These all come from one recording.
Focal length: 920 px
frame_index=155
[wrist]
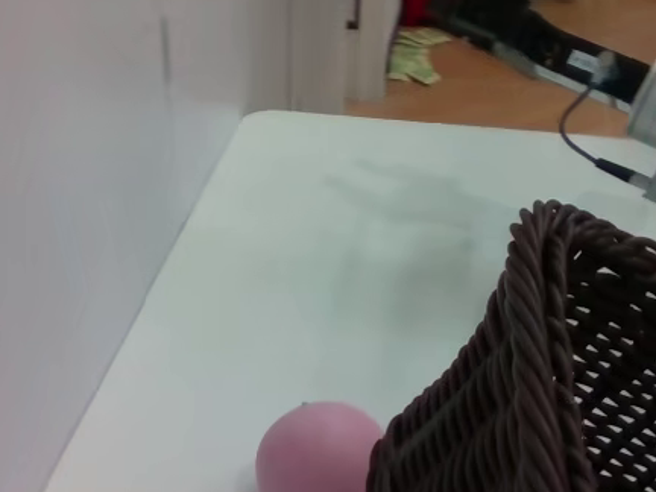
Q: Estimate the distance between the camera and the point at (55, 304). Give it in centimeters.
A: about 46.7cm
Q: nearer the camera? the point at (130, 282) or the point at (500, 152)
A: the point at (130, 282)
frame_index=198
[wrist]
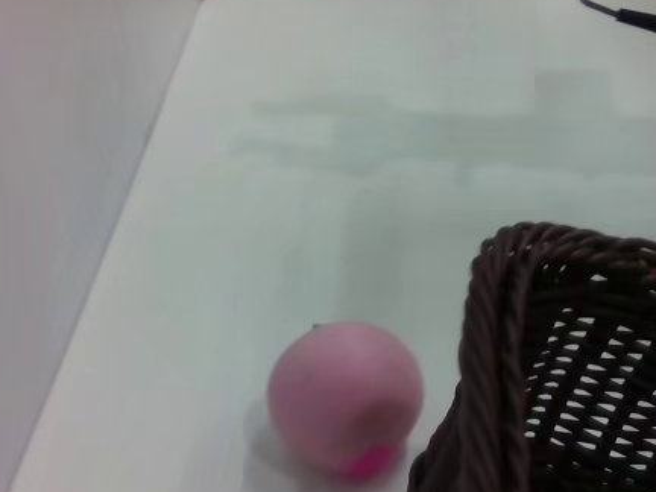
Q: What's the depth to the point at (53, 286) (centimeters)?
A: about 44.2cm
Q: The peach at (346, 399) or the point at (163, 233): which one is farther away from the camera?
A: the point at (163, 233)
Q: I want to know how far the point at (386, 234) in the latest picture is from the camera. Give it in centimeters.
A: about 51.5cm
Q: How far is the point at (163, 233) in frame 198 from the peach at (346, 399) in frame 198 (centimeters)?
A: about 20.2cm
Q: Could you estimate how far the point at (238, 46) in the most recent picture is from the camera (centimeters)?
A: about 68.3cm
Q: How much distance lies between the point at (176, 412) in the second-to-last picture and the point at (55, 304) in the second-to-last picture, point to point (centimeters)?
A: about 10.0cm
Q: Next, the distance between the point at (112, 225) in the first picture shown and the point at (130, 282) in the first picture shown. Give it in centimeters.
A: about 5.3cm
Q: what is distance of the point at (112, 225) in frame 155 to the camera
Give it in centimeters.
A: about 53.5cm
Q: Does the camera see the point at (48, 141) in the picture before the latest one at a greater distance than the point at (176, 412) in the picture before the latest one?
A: nope
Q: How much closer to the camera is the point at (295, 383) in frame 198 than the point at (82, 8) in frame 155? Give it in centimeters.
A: 9.5cm
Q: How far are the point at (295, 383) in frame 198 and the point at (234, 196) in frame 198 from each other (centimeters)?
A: about 20.0cm
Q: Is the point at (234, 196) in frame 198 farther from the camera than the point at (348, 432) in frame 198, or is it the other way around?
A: the point at (234, 196) in frame 198
